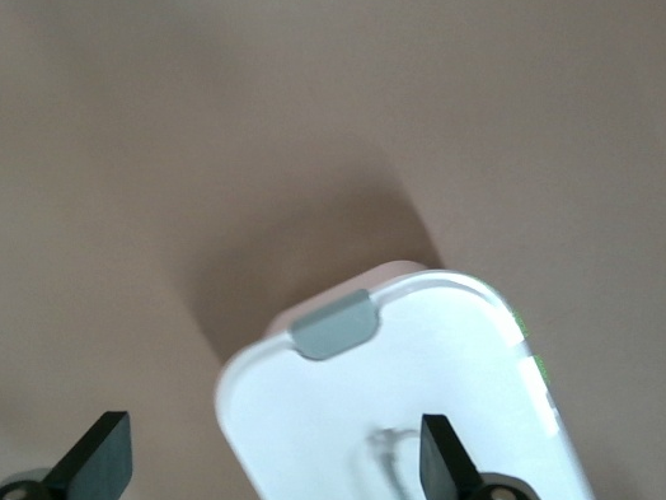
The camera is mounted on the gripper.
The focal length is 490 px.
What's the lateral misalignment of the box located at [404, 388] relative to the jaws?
83 mm to the right.
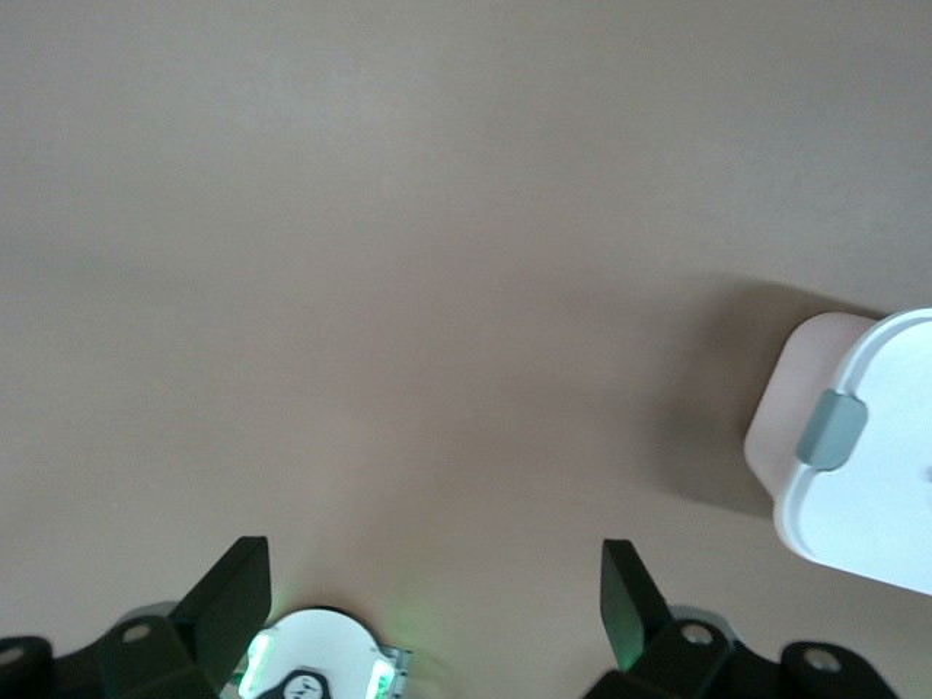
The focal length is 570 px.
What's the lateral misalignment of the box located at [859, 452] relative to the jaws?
332 mm to the right.
